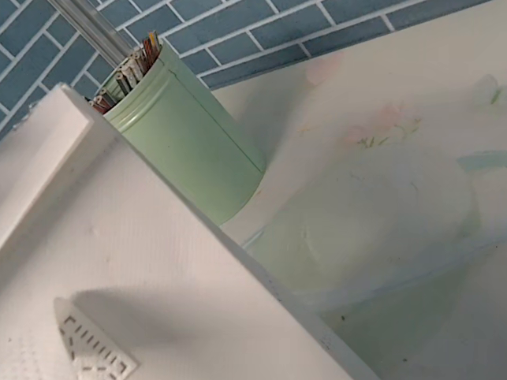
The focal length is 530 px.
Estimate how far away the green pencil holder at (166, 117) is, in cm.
52.0
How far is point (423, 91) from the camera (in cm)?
46.8
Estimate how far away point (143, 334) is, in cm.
15.4
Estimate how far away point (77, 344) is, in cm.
14.6
